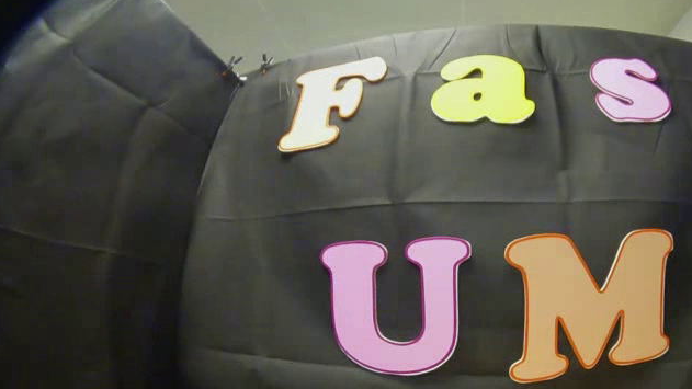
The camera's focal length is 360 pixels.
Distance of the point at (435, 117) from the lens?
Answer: ~0.731 m
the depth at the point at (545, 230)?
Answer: ~0.537 m
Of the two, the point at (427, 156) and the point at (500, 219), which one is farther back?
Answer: the point at (427, 156)
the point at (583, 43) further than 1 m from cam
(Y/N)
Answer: N
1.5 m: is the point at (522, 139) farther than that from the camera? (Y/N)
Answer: N
